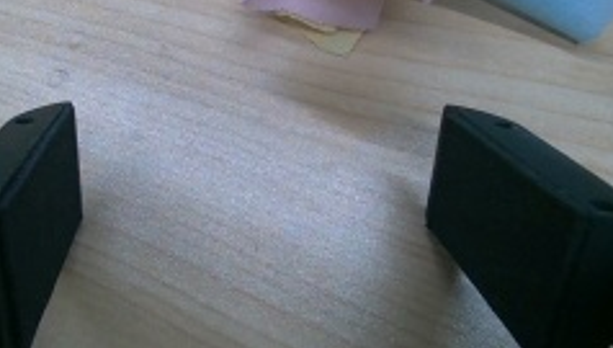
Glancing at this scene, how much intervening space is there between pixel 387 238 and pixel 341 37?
46 mm

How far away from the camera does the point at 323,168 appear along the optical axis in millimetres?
112

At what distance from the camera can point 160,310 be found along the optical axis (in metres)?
0.097

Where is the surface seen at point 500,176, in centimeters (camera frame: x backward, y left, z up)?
(-8.0, -2.5, 0.0)

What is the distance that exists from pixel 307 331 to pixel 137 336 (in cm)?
2.9

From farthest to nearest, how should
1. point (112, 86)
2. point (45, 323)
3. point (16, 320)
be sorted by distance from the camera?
point (112, 86) → point (45, 323) → point (16, 320)

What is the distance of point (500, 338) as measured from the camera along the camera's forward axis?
0.105 m

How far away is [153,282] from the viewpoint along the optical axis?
0.098 metres

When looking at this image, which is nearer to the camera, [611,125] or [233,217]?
[233,217]

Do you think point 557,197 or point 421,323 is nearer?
point 557,197

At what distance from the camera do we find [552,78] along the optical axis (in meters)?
0.130

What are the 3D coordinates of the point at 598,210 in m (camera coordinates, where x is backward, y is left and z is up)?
(-0.070, -0.032, -0.004)

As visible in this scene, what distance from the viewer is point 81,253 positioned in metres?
0.098

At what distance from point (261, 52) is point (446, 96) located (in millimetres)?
40

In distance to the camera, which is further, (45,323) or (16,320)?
(45,323)

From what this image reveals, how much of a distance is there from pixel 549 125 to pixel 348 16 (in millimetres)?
47

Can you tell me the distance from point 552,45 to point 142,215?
0.098 meters

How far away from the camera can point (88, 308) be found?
95mm

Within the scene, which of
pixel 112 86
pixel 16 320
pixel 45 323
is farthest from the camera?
pixel 112 86

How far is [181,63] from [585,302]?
83 mm

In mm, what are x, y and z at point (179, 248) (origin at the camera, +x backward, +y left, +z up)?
(-102, 23, -14)

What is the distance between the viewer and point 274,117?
0.115m

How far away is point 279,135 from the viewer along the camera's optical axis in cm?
11.4
